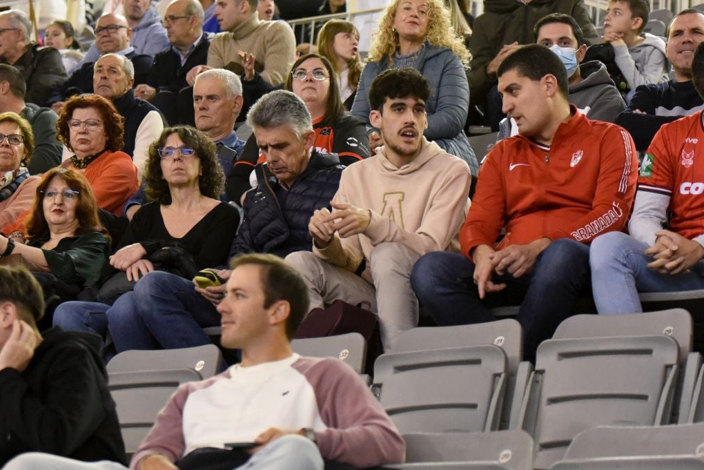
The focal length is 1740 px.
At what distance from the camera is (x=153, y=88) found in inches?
334

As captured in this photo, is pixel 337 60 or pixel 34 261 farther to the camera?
pixel 337 60

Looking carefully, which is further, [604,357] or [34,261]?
[34,261]

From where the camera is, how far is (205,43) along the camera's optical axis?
8.69 meters

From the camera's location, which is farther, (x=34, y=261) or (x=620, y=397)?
(x=34, y=261)

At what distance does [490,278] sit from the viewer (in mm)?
5112

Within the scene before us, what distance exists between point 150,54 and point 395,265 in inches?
166

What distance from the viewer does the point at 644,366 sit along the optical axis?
4.33 m

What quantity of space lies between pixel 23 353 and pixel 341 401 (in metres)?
0.84

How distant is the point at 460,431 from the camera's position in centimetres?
442

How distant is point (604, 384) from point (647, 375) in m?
0.11

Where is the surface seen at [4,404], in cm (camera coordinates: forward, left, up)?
(414, 82, -40)

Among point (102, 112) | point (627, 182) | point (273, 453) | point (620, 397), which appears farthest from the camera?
point (102, 112)

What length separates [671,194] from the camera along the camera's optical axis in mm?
5263

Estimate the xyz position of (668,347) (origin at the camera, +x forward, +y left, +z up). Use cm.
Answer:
(431, -78, -28)

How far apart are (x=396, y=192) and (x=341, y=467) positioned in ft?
6.44

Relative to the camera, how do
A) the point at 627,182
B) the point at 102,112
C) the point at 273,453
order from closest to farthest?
the point at 273,453 < the point at 627,182 < the point at 102,112

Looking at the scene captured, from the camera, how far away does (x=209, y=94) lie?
23.0ft

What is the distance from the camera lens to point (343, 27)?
7995 mm

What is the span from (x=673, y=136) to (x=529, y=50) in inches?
20.3

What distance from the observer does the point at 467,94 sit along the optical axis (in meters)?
6.80

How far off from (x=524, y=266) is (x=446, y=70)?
201 centimetres

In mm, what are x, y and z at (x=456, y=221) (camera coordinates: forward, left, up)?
(5533, -332, 42)
